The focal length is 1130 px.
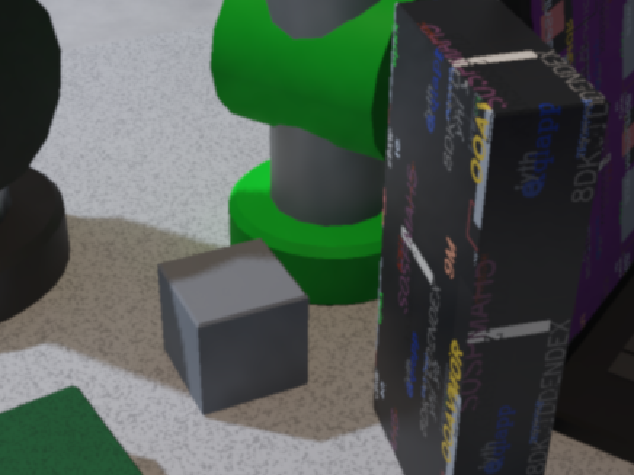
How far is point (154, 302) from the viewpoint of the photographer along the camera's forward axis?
0.553 meters

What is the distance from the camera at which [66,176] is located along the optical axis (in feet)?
2.150

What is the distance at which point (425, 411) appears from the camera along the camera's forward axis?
0.419 m

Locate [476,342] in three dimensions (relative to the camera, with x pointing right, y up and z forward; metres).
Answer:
(0.051, -0.034, 0.366)

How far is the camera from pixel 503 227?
34.3 centimetres

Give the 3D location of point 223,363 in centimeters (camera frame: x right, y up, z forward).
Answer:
(-3.9, -5.3, 47.4)

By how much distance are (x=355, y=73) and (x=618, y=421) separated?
181mm

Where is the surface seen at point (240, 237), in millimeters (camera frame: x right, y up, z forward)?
(-38, 0, 557)

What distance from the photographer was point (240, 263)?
0.495 metres

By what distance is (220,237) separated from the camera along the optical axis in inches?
23.74

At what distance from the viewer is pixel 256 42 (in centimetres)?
50.7

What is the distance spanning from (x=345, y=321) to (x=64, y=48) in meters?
0.374

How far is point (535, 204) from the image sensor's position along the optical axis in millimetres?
342

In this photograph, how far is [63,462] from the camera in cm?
41.6
